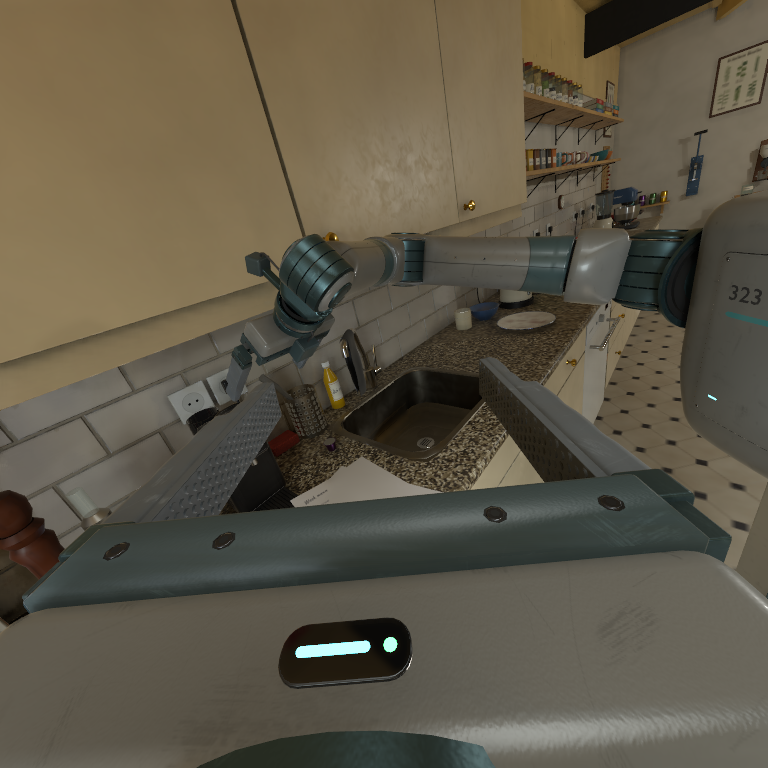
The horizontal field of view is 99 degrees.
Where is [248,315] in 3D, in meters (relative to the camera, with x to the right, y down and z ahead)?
(-0.249, -0.126, 0.599)

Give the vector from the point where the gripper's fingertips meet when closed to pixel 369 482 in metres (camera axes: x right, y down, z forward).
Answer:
(-0.030, 0.228, 0.554)

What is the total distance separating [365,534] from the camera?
0.07m

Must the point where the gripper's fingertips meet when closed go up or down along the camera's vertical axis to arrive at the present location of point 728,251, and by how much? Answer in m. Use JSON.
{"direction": "up", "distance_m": 0.147}

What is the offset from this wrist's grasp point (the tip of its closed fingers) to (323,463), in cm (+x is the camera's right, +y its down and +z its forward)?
(-15.7, 21.0, 66.1)

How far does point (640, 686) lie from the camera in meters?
0.04

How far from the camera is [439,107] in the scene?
0.89m

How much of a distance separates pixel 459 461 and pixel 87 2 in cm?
90.2

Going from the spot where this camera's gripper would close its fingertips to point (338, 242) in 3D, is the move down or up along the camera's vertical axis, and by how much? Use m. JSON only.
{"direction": "up", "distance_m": 0.186}

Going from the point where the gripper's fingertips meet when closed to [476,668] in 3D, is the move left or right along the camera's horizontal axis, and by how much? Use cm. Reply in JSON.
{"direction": "right", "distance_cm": 1.7}

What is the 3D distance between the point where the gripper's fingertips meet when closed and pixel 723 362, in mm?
443

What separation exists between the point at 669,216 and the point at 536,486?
5.48 meters

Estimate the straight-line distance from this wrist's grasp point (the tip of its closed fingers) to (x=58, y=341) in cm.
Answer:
44.6

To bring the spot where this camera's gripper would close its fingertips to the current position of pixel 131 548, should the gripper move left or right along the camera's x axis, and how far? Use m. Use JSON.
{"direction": "left", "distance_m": 0.051}

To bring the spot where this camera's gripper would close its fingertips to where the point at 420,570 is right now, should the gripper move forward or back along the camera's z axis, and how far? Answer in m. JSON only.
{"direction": "back", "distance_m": 0.148}

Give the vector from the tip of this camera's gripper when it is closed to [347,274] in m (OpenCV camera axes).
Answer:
(-0.038, -0.129, 0.169)

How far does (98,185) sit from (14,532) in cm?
49.2

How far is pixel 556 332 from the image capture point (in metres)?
1.29

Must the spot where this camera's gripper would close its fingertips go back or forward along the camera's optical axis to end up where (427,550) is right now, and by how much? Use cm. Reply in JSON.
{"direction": "back", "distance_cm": 14.6}

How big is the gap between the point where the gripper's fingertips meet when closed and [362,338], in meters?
1.04
